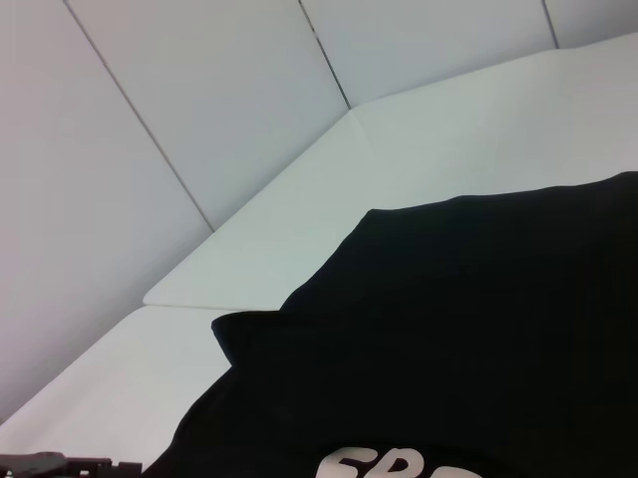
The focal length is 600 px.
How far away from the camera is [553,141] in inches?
25.60

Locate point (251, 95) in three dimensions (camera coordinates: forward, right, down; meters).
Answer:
(1.024, -0.123, -0.247)

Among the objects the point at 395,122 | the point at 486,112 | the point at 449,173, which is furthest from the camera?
the point at 395,122

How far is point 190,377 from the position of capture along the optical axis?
0.597 metres

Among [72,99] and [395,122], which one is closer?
[72,99]

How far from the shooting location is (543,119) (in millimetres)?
713

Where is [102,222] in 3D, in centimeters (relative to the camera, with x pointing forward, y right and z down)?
(86.0, -31.5, -2.6)

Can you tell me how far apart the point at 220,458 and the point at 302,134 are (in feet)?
2.425

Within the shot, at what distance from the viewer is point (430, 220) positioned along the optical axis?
62.3 centimetres

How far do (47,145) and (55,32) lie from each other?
152 mm

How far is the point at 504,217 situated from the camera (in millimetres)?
559

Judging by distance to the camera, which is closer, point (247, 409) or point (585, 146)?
point (247, 409)

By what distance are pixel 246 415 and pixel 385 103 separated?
746mm

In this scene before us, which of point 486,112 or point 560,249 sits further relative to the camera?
point 486,112

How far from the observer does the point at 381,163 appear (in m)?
0.848

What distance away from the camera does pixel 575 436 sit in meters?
0.333

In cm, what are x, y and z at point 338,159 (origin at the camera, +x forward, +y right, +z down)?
(95.4, 2.2, -12.8)

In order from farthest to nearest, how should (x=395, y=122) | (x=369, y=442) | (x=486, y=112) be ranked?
1. (x=395, y=122)
2. (x=486, y=112)
3. (x=369, y=442)

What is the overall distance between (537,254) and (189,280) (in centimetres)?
48.9

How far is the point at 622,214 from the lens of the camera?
0.478m

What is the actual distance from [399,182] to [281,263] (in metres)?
0.180

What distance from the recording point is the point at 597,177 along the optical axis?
1.798 feet

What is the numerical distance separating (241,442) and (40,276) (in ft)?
1.574
